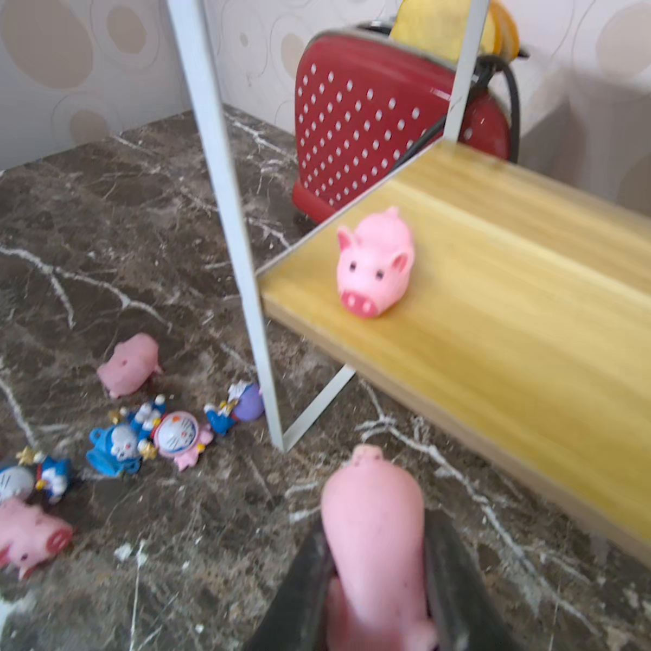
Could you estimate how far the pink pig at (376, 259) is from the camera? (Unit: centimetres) 14.4 centimetres.
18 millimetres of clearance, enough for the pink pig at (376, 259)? No.
